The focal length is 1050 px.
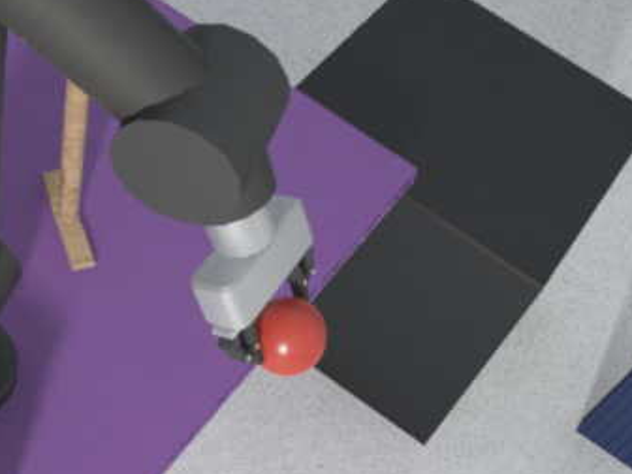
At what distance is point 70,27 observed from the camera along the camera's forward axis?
728mm

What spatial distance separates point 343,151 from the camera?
1.607m

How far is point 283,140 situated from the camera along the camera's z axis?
1.591 metres

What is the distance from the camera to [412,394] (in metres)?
2.061

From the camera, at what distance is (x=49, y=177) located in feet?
4.694

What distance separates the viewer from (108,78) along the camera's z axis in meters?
0.753
